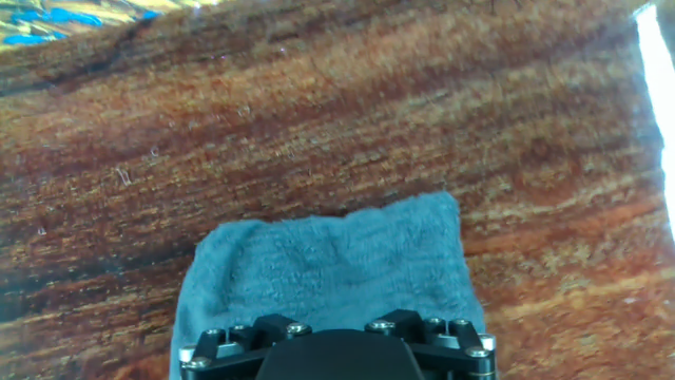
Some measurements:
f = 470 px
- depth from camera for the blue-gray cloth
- The blue-gray cloth sits about 29.4 centimeters away.
